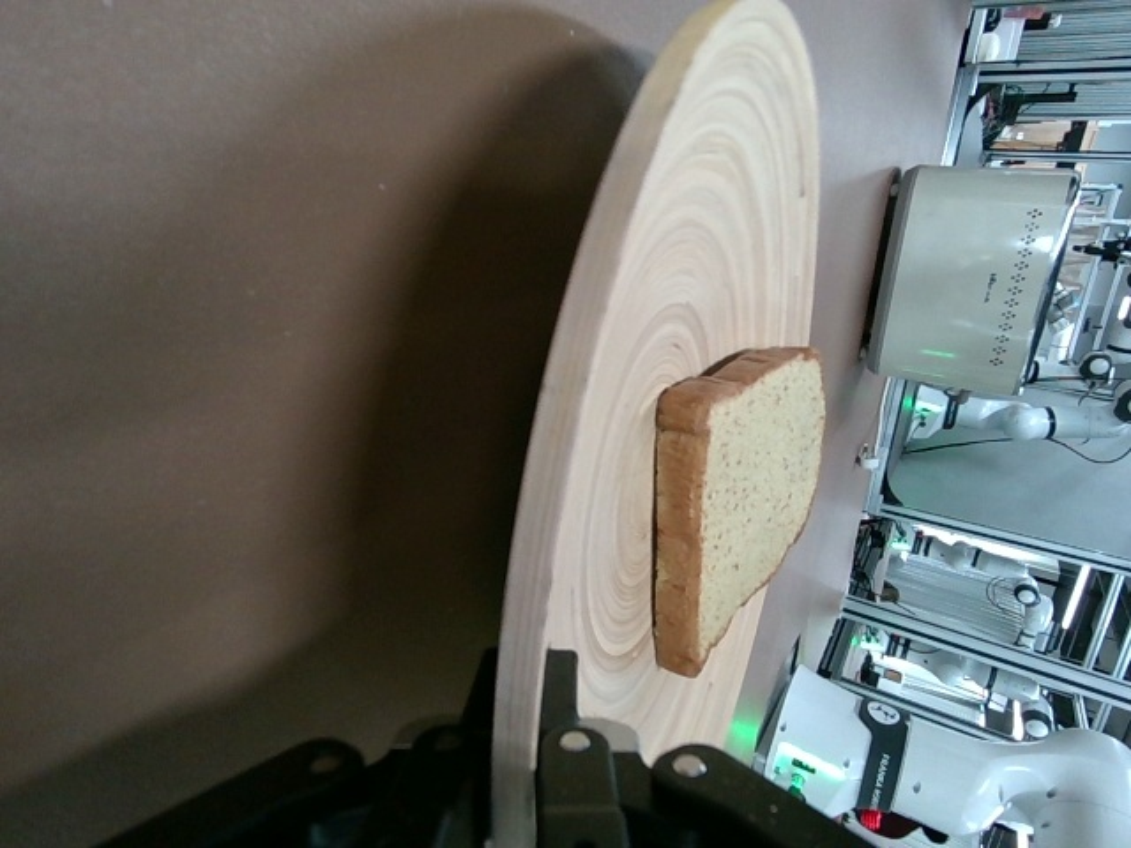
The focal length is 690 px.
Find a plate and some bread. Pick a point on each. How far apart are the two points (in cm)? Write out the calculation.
Plate: at (681, 338), depth ≈ 23.0 cm
Bread: at (743, 486), depth ≈ 25.9 cm
Gap in the image plane ≈ 5.9 cm
Depth gap = 25.9 - 23.0 = 2.9 cm
Total distance = sqrt(gap in the image plane^2 + depth gap^2) = sqrt(5.9^2 + 2.9^2) = 6.6 cm
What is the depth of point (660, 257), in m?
0.191
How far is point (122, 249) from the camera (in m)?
0.095
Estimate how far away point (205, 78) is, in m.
0.100
